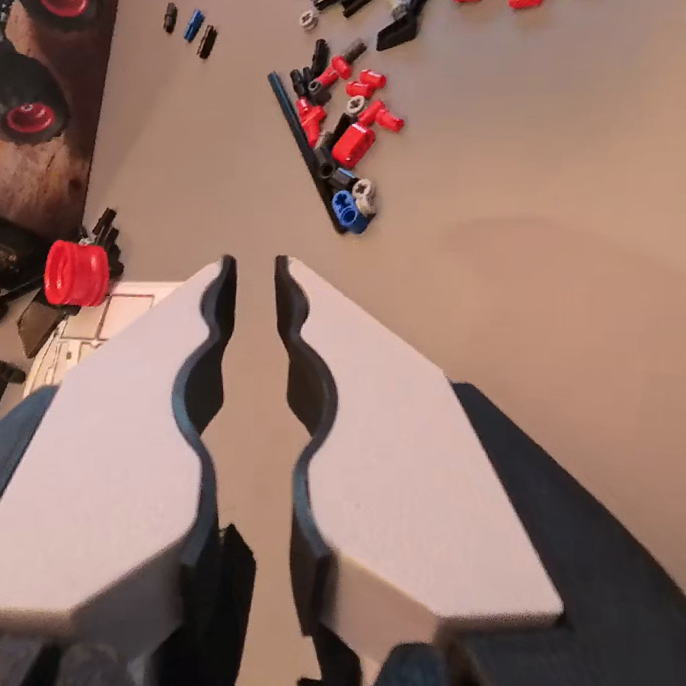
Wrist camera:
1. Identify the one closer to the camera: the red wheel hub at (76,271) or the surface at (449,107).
surface at (449,107)
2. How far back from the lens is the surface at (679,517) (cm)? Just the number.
15.2
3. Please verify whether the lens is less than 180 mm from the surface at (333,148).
no
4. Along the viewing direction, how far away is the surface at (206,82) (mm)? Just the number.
293
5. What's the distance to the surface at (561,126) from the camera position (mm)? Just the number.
193
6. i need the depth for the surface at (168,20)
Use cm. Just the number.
31.9
